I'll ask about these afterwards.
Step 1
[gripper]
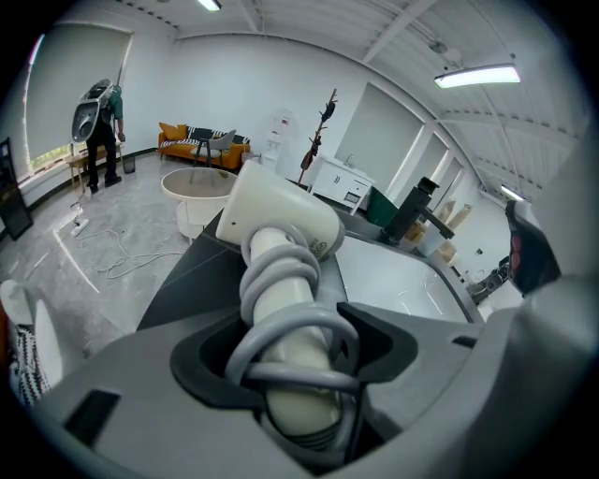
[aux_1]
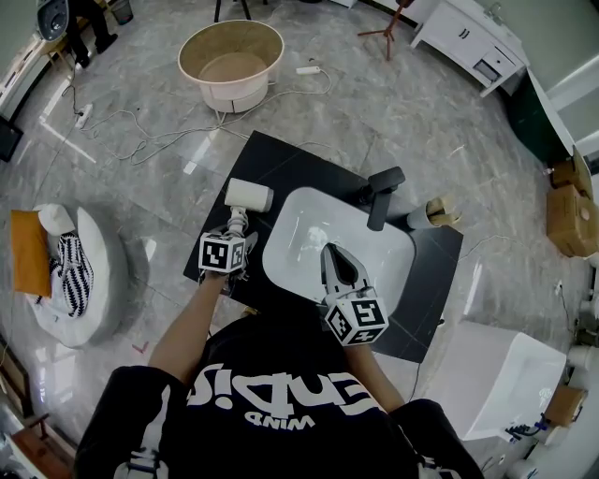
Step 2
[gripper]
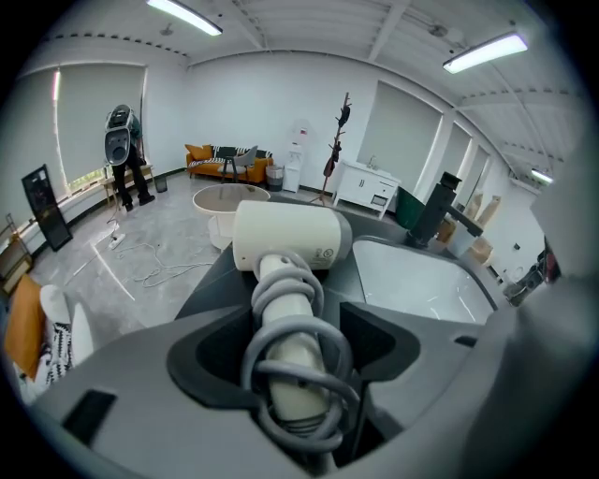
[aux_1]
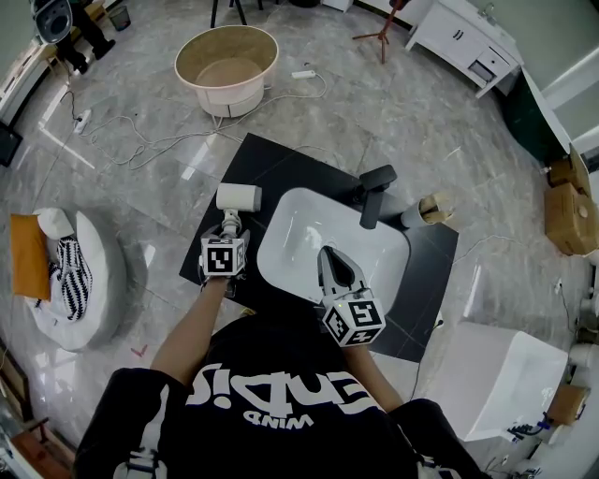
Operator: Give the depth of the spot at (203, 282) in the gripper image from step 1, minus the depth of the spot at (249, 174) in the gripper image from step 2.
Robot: -2.1 metres.
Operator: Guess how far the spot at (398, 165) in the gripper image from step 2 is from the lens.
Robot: Approx. 2.4 metres.
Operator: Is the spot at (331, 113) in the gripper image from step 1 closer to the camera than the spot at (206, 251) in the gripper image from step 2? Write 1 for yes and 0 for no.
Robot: 0
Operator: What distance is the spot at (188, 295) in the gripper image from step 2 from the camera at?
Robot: Approx. 0.8 metres.
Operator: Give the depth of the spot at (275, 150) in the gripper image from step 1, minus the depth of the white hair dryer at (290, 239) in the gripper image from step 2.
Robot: 2.1 metres.
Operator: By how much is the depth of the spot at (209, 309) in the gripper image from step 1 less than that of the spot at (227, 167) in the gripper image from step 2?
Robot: 1.7 metres.
